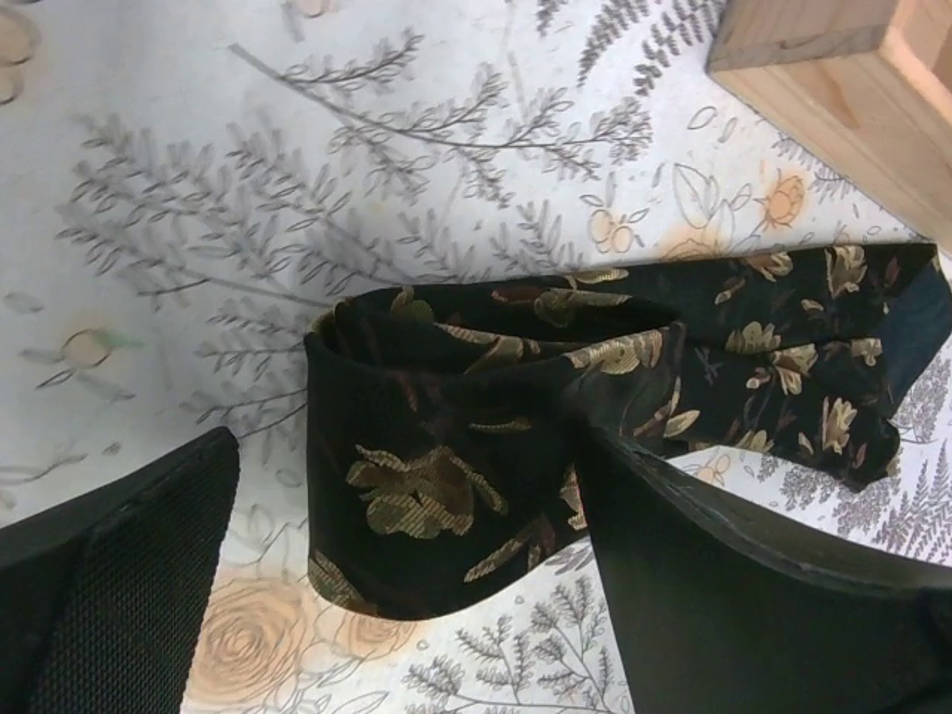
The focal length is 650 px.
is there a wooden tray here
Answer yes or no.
Yes.
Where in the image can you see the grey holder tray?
The camera can't see the grey holder tray from here.
